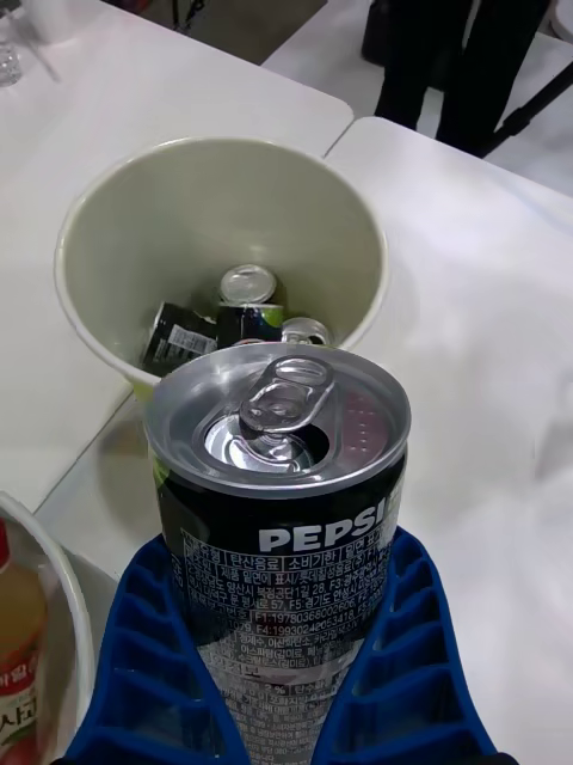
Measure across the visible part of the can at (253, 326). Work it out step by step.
Actual size ≈ 5.0 cm
Edge pixels: (217, 326), (281, 326)
Apparent size = 281 - 217 = 64 px
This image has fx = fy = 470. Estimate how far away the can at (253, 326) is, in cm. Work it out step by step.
Depth = focal length · actual size / apparent size = 470 · 5.0 / 64 = 36.7 cm
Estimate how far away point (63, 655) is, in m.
0.30
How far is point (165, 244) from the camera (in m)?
0.38
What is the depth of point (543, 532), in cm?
44.9
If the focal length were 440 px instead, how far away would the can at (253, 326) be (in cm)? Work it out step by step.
Depth = focal length · actual size / apparent size = 440 · 5.0 / 64 = 34.4 cm
